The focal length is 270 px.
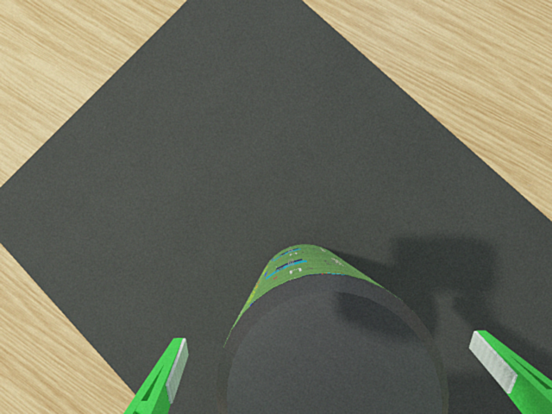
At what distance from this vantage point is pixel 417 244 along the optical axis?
0.632 ft

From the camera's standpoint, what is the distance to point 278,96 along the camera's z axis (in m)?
0.204

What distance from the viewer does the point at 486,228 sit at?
19.1cm

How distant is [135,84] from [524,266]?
1.040 feet

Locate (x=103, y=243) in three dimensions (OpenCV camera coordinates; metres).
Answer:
(-0.131, 0.028, 0.204)

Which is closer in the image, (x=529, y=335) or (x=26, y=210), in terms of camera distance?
(x=529, y=335)

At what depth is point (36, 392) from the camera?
20.1 cm

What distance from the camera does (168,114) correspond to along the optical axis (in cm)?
20.8

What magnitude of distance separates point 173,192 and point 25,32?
0.185 metres

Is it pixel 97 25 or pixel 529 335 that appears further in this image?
pixel 97 25

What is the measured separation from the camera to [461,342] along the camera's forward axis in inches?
7.36

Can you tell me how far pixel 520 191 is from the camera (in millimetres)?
193

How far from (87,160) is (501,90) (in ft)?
1.042

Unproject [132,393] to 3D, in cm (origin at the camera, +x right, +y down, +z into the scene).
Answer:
(-10.6, 13.8, 19.8)

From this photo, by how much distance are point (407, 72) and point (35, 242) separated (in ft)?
1.026

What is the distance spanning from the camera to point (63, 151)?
21.0cm
